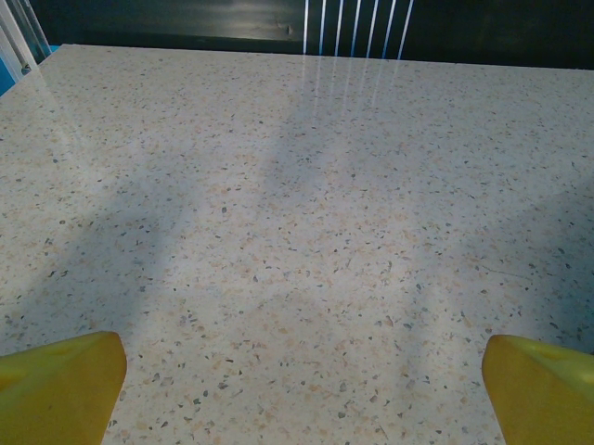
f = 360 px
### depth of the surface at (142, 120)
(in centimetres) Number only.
30.3

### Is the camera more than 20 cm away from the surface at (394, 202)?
Yep

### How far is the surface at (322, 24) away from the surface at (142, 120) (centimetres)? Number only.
23.1

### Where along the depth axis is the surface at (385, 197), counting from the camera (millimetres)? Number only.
248

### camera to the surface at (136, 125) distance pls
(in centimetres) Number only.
29.9

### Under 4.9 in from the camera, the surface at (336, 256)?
Nope

